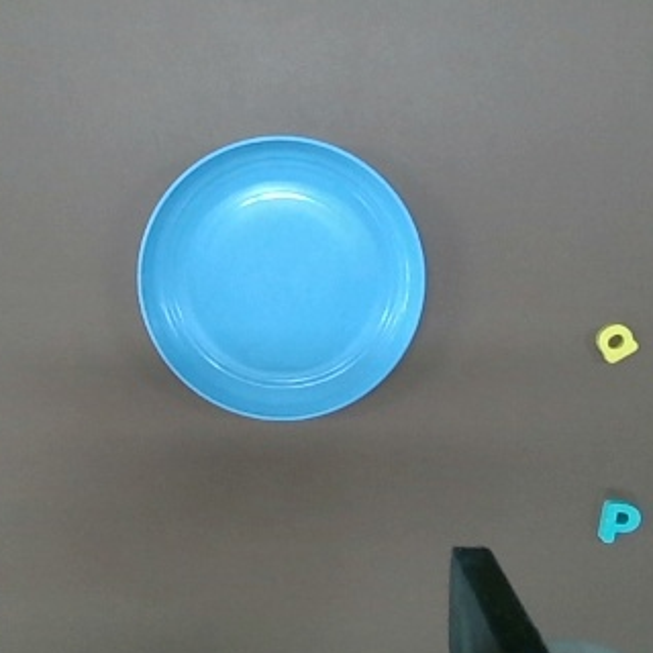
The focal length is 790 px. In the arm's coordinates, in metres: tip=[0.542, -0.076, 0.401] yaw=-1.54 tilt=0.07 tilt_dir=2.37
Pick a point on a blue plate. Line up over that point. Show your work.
Blue plate: pixel (278, 268)
Spot straight below the gripper: (284, 275)
Gap right in the image ≈ -0.004 m
Gap up in the image ≈ 0.005 m
Image right, in the arm's axes = (cos(yaw), sin(yaw)) = (cos(-1.54), sin(-1.54)) = (0.031, -1.000)
Image up, in the arm's axes = (-sin(yaw), cos(yaw)) = (1.000, 0.031)
Move = gap right × image right + gap up × image up = -0.004 × (0.031, -1.000) + 0.005 × (1.000, 0.031) = (0.005, 0.004) m
New position = tip + move = (0.542, -0.076) + (0.005, 0.004) = (0.547, -0.072) m
Length of the move = √(0.005² + 0.004²) = 0.006 m
Already lined up (within 0.02 m)? 0.006 < 0.02, so yes
